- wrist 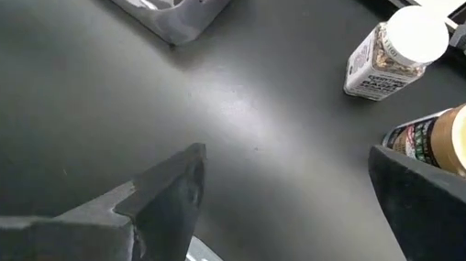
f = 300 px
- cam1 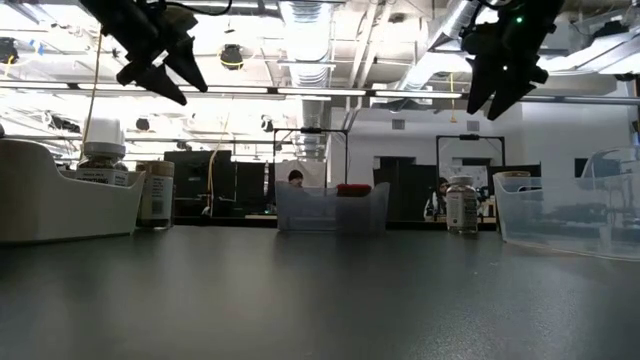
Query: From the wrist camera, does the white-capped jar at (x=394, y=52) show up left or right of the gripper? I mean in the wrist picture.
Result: Confirmed: right.
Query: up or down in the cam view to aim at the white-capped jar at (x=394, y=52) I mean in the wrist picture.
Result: Looks like up.
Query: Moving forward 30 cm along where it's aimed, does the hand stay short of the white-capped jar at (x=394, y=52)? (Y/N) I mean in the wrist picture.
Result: N
